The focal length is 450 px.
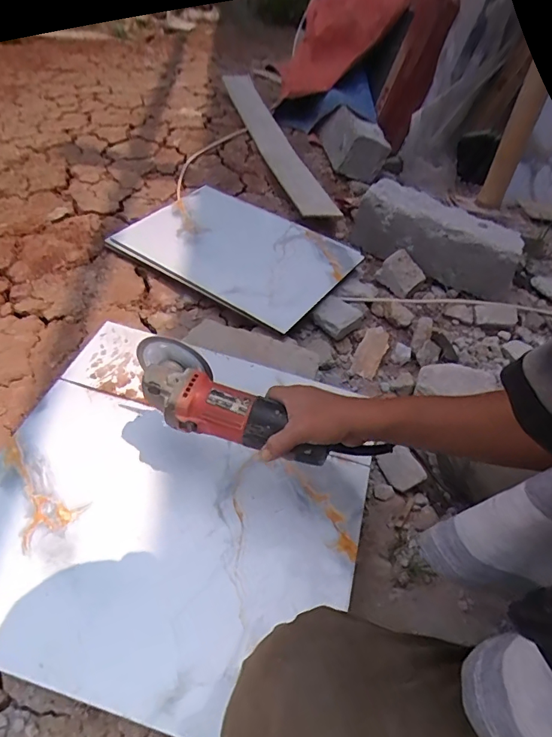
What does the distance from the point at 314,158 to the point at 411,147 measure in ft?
1.179

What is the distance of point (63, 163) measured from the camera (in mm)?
1288

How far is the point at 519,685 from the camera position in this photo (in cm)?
21.0

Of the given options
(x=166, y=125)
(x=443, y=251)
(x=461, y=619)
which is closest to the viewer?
(x=461, y=619)

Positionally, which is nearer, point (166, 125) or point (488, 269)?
point (488, 269)

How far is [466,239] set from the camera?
44.81 inches

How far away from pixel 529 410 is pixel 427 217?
3.545ft

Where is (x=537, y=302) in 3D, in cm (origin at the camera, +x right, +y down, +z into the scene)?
(69.8, -17.5, 121.2)

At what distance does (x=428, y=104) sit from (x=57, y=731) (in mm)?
1879

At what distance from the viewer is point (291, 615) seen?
54.9 cm

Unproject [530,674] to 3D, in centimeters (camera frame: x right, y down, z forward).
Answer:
(11.5, 13.8, 20.6)

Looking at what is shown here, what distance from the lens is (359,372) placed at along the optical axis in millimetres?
984

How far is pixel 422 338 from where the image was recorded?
102.9 centimetres

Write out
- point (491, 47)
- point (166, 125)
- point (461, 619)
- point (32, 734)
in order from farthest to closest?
point (166, 125)
point (491, 47)
point (461, 619)
point (32, 734)

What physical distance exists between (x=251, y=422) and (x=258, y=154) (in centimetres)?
149.6

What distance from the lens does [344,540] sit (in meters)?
0.610

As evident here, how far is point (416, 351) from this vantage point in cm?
102.9

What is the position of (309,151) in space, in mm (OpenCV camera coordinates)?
(133, -855, 1793)

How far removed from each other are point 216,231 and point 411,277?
0.523m

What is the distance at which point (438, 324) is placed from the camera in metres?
1.142

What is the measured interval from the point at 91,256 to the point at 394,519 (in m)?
0.861

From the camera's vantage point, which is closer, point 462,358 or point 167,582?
point 167,582
